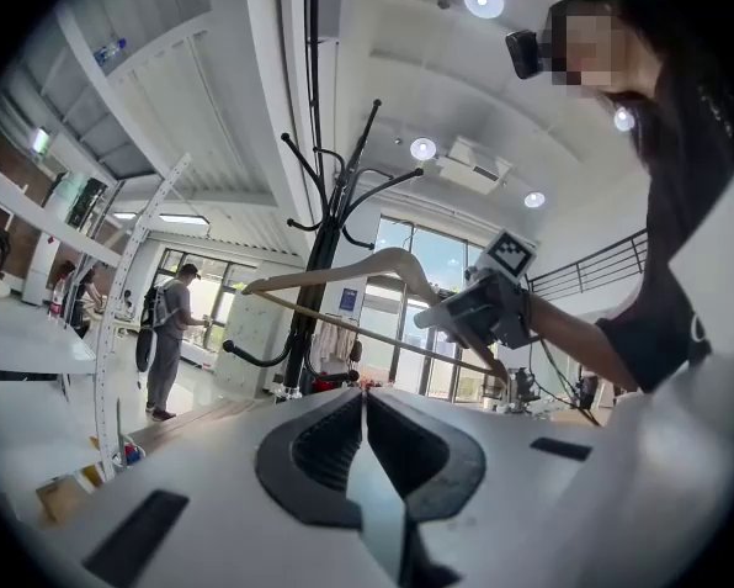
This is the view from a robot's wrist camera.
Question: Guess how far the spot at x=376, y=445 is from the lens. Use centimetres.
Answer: Somewhere near 8.8 centimetres.

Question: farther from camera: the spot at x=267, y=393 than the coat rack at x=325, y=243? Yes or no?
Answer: yes

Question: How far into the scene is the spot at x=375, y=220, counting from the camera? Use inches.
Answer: Roughly 174.7 inches from the viewpoint.

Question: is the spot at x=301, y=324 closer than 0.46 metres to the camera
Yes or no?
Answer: yes

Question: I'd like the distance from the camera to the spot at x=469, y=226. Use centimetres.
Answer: Its depth is about 481.9 centimetres.

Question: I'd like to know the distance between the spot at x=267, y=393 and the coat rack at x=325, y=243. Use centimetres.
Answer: My estimate is 389.9 centimetres.

